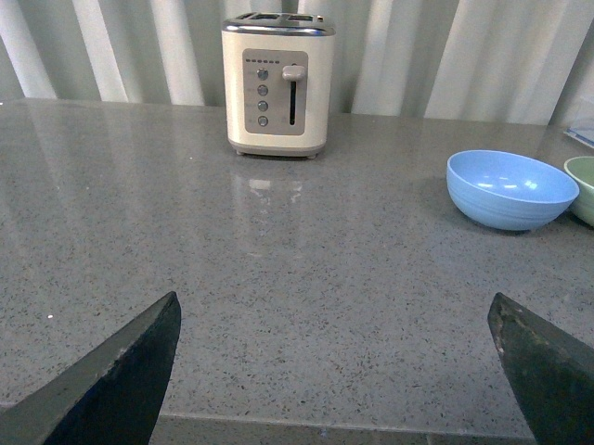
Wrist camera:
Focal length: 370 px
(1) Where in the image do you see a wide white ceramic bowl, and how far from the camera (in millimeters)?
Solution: can't see any wide white ceramic bowl
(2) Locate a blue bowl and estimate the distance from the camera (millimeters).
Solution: (510, 187), 451 mm
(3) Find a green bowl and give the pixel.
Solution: (583, 185)
